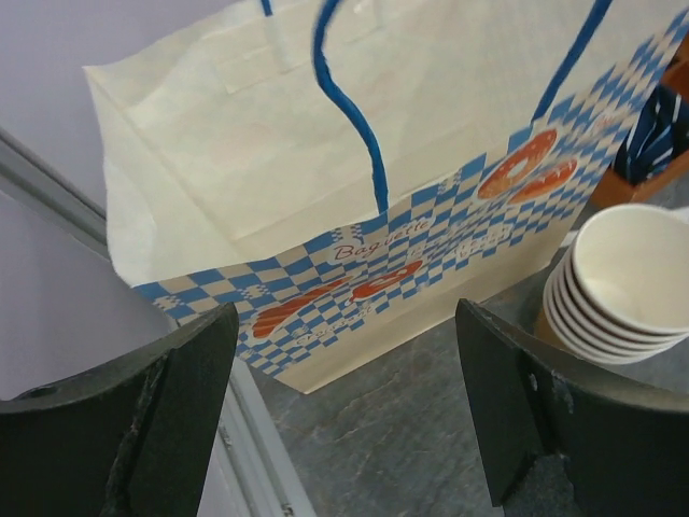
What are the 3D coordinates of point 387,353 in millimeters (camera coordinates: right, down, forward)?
(36, 92, 416)

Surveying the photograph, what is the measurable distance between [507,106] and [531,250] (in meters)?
0.14

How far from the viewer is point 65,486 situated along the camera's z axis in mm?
63

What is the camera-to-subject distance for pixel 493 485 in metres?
0.11

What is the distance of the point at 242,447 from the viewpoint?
40.3 centimetres

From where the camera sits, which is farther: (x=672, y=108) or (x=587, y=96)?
(x=672, y=108)

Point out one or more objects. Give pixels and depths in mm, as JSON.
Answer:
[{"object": "bag", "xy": [324, 162], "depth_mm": 380}]

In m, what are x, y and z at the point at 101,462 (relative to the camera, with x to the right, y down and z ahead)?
(-0.041, 0.033, 0.069)

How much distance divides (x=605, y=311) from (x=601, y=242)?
73 millimetres

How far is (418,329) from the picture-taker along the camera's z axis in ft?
1.33

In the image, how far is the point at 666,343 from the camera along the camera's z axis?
0.847ft

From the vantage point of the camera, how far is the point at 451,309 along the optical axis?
0.40 metres

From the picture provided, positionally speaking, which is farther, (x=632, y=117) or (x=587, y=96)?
(x=632, y=117)

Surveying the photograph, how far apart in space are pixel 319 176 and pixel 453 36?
160 millimetres

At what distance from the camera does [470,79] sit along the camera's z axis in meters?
0.38

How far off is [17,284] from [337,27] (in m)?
0.28

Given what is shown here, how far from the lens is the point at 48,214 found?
0.38 m
